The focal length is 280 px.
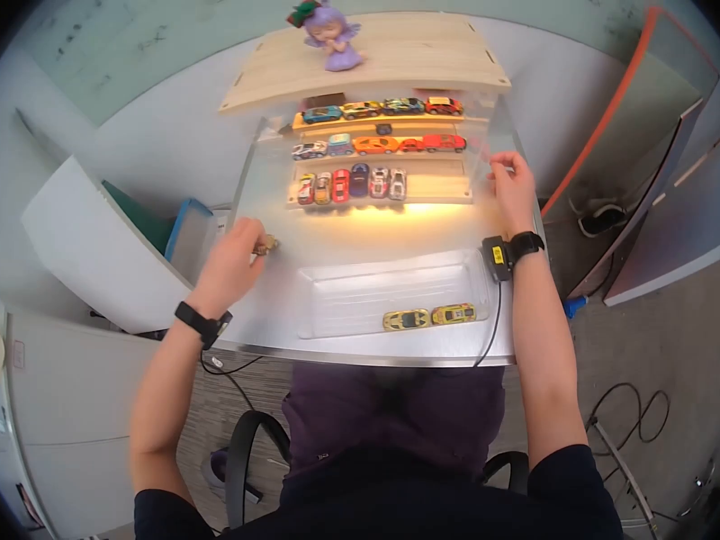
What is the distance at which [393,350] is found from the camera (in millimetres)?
415

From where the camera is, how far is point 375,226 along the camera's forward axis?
0.470 metres

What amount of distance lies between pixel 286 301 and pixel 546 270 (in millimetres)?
411

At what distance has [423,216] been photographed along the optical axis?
0.460 metres

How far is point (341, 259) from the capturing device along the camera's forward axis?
1.520 feet

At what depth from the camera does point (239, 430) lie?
43.9 centimetres

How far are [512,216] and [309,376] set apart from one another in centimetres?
42.3

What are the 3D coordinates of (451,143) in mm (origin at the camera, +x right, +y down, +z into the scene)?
(149, -209, 405)

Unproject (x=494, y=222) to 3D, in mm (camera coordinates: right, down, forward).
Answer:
(233, -83, 437)

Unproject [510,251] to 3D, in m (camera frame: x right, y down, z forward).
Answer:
(0.223, -0.028, 0.370)

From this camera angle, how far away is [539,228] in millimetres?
405

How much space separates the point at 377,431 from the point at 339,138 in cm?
50.4

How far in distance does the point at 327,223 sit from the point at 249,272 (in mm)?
165

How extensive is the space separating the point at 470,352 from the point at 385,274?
0.581ft

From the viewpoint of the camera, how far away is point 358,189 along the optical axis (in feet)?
1.492

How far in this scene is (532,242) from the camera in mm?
343

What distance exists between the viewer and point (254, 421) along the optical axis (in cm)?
45.8

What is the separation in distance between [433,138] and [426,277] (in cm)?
22.9
